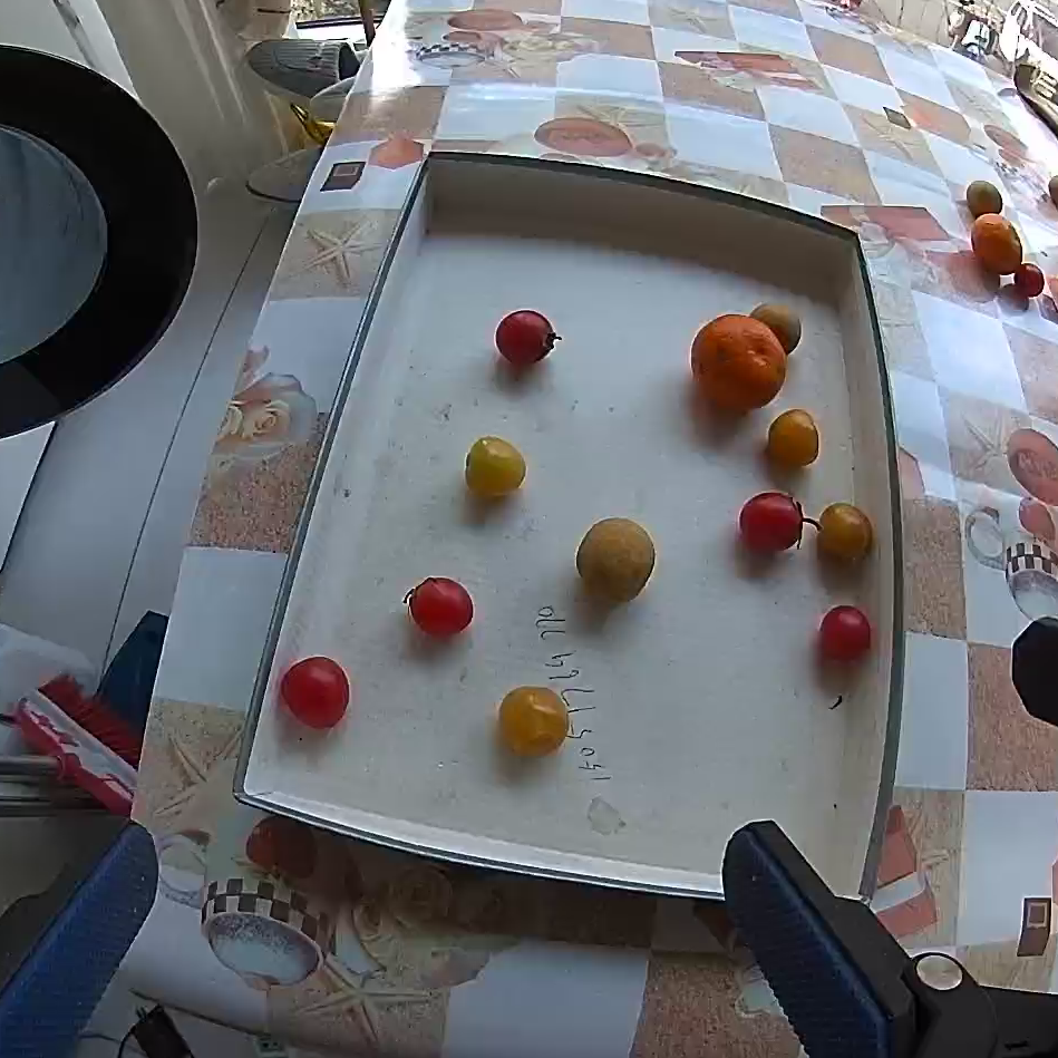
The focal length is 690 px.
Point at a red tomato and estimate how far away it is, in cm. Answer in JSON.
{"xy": [317, 691], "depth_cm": 22.7}
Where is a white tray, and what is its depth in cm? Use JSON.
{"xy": [712, 721], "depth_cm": 22.7}
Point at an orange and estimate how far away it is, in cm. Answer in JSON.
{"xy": [738, 355], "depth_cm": 22.7}
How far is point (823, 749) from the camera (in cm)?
22.2
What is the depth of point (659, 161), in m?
0.299
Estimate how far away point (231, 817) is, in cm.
23.7
